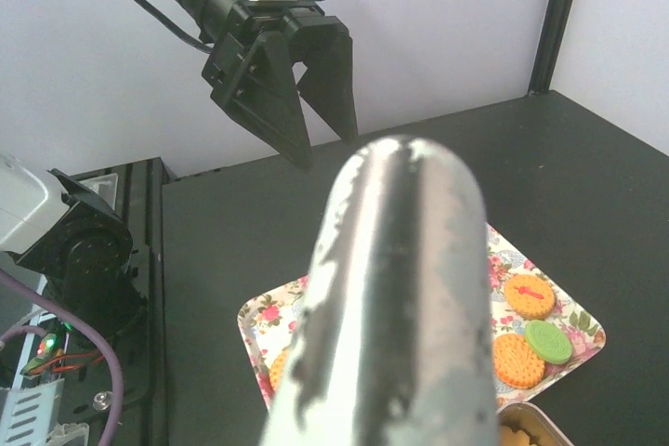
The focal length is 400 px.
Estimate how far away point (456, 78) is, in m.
0.749
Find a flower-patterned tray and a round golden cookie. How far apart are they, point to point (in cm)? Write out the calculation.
Flower-patterned tray: at (269, 310), depth ≈ 40.8 cm
Round golden cookie: at (530, 295), depth ≈ 39.6 cm
Gap in the image plane ≈ 26.0 cm
Depth gap = 40.8 - 39.6 = 1.2 cm
Distance = √(gap in the image plane² + depth gap²) = √(26.0² + 1.2²) = 26.0 cm
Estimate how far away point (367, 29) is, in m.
0.629
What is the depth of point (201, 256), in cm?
47.1
